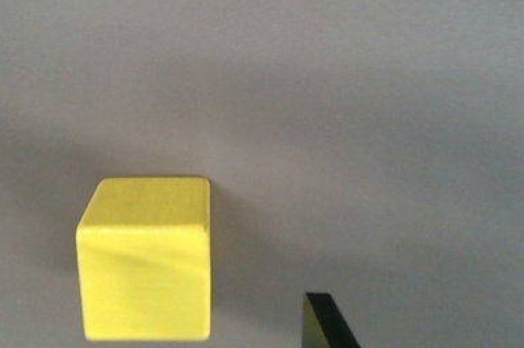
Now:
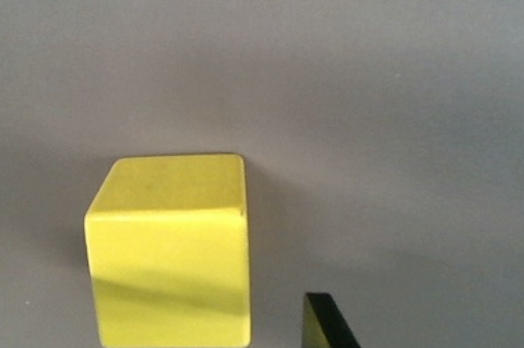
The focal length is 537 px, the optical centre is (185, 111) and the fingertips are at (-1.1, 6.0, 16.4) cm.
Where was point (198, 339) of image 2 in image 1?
[167, 331]
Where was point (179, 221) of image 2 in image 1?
[154, 235]
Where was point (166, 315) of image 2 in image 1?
[141, 312]
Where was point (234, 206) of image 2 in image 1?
[199, 223]
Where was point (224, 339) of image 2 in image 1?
[189, 332]
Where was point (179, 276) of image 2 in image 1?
[152, 280]
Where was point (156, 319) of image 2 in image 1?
[133, 315]
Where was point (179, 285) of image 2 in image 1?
[152, 287]
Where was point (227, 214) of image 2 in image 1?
[193, 230]
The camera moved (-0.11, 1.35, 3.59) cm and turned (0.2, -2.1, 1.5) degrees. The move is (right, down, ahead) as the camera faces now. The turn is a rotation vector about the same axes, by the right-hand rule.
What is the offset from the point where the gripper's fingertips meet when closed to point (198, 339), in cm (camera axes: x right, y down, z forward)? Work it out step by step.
In image 1: (167, 331)
Lens distortion: small
Without the rotation = (167, 331) rotated by (-0.2, 2.1, -1.5) degrees = (192, 333)
Parallax in x = 192 - 198 = -6 px, too small to triangulate
Estimated depth ~ 16.8 cm
Right of the camera = (x - centre x) * depth / focal length = (198 - 185) * 16.8 / 537 = 0.4 cm
Down from the camera = (y - centre y) * depth / focal length = (339 - 111) * 16.8 / 537 = 7.1 cm
From the fingertips = (right, down, depth) - fingertips = (0.4, 7.1, 16.8) - (-1.1, 6.0, 16.4) = (1.5, 1.1, 0.4) cm
Is that point where the fingertips would close? maybe
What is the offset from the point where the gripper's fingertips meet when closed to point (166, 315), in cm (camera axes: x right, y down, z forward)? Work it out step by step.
In image 1: (141, 312)
Lens distortion: small
Without the rotation = (141, 312) rotated by (-0.2, 2.1, -1.5) degrees = (166, 315)
Parallax in x = 166 - 166 = 0 px, too small to triangulate
Estimated depth ~ 16.6 cm
Right of the camera = (x - centre x) * depth / focal length = (166 - 185) * 16.6 / 537 = -0.6 cm
Down from the camera = (y - centre y) * depth / focal length = (315 - 111) * 16.6 / 537 = 6.3 cm
From the fingertips = (right, down, depth) - fingertips = (-0.6, 6.3, 16.6) - (-1.1, 6.0, 16.4) = (0.5, 0.3, 0.2) cm
Is that point where the fingertips would close? yes
